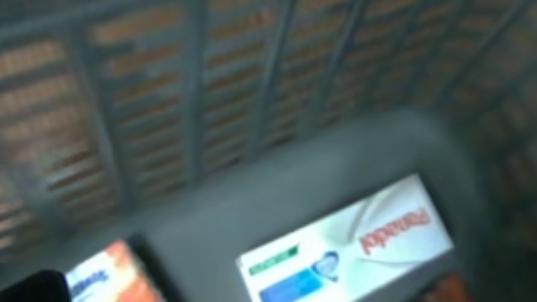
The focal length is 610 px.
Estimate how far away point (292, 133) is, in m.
0.363
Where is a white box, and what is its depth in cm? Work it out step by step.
Position in the image: (336, 259)
Endpoints: (324, 219), (362, 295)
Apparent span = sqrt((362 - 324)^2 + (295 - 219)^2) = 85 px
True span ≈ 4.9 cm
Distance from the camera = focal length * true span / apparent span = 610 * 4.9 / 85 = 35.2 cm
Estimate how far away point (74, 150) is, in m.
0.239
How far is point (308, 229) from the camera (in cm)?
36.3
